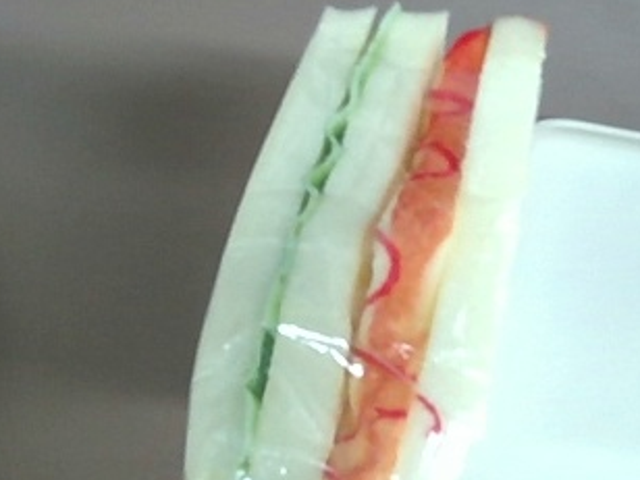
Which object, pixel [212, 316] or pixel [524, 395], has more distance to the camera?

pixel [524, 395]

farther from camera: pixel [208, 11] or the sandwich located at [358, 406]?

pixel [208, 11]

Relative to the camera, is pixel [570, 140] nearer than pixel [300, 360]? (Y/N)

N.

what's the real distance the sandwich located at [358, 406] to pixel [524, 395]
Report lengths in centimetres. Just the number.

26.0

Tell me the distance from the camera to pixel [235, 323]. Report lengths in centimetres. Just the number.

13.2

What's the z-distance of pixel [277, 385] from the camera in centimetres? Just the number.

12.4

